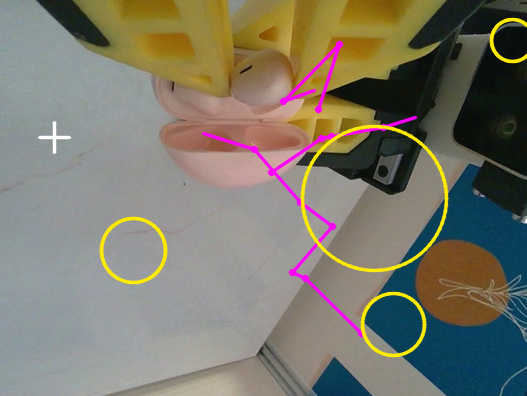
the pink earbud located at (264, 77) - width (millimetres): 15
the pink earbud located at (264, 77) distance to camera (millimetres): 79
